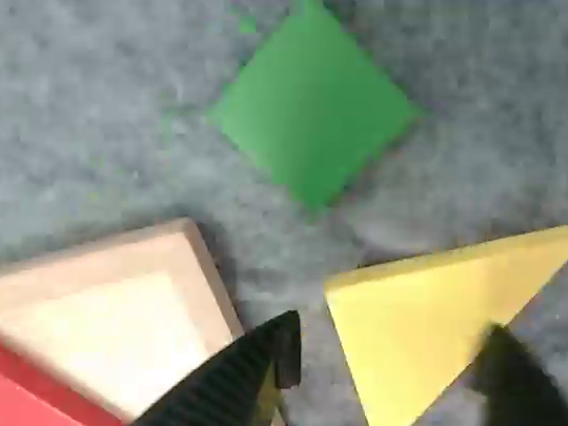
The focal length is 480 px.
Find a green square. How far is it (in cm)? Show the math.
Location: (311, 103)
Edges: (255, 49), (365, 164)
Size in pixels = sqrt((365 - 255)^2 + (164 - 49)^2) = 159 px
Real size ≈ 3.7 cm
Depth = focal length * real size / size in pixels = 480 * 3.7 / 159 = 11.2 cm
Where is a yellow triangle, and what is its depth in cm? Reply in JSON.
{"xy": [440, 313], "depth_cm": 13.2}
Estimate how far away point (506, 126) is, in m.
0.124
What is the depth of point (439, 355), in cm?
13.7
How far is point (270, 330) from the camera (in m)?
0.118
